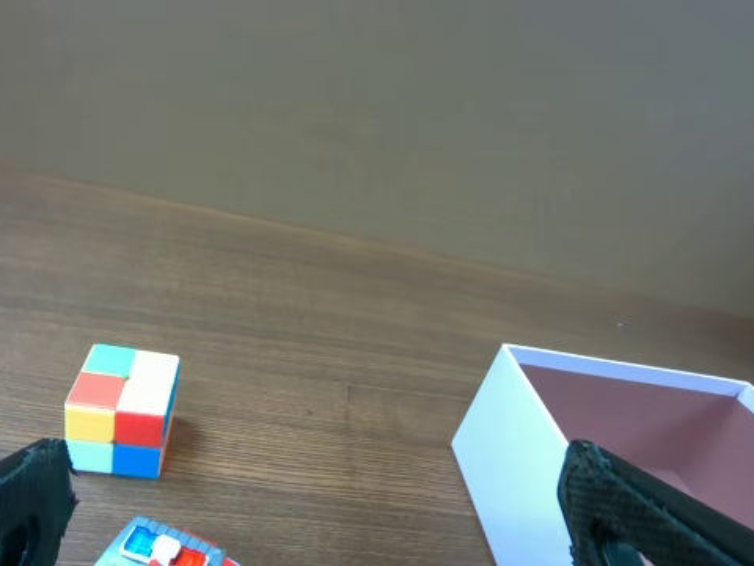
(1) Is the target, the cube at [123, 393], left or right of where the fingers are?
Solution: left
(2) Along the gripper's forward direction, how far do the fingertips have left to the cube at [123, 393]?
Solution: 140 millimeters
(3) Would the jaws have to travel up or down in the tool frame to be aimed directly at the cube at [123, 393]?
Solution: down
